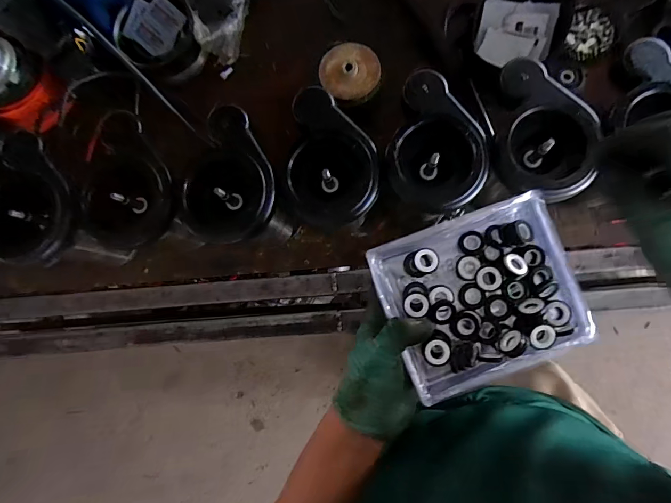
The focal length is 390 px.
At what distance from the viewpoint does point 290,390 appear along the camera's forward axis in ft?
4.45

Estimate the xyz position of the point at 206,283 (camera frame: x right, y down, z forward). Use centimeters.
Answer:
(-21.3, 5.4, 65.3)

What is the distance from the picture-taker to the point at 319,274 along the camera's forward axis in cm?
63.1

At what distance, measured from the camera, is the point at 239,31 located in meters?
0.68

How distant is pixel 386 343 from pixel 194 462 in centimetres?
150.3

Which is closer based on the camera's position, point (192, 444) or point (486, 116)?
point (486, 116)

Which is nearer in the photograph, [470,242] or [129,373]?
[470,242]

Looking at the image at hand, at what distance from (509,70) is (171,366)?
1.49 m

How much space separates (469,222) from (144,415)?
61.76 inches

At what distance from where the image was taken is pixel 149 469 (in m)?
1.49

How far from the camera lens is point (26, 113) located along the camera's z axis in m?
0.69

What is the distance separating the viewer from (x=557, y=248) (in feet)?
1.17

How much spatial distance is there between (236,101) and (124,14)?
21.3 centimetres

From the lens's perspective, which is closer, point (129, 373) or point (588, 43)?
point (588, 43)

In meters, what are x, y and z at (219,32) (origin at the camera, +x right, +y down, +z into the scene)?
(-0.194, -0.368, 0.661)

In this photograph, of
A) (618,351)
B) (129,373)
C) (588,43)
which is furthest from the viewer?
(129,373)

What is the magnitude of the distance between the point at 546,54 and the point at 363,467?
2.045 ft

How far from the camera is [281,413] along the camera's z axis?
4.424 feet

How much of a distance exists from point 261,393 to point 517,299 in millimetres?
1205

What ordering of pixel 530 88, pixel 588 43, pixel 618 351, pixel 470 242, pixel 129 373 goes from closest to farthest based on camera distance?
pixel 470 242
pixel 530 88
pixel 588 43
pixel 618 351
pixel 129 373

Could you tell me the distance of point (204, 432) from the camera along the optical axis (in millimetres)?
1544

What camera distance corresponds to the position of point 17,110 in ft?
2.24

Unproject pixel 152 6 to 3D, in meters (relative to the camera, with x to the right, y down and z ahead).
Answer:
(-0.298, -0.399, 0.646)
